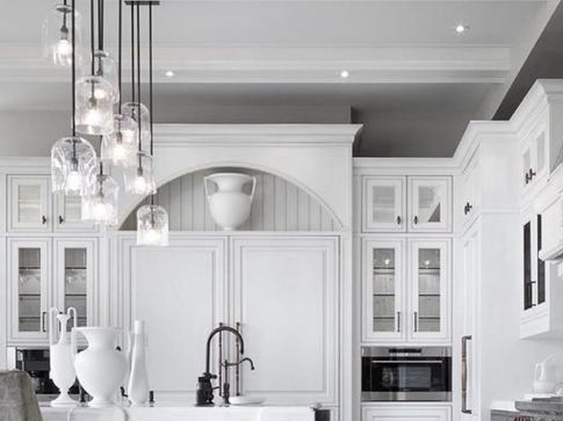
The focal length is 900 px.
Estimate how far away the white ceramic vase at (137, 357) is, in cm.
384.6
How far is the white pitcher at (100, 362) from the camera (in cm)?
348.2
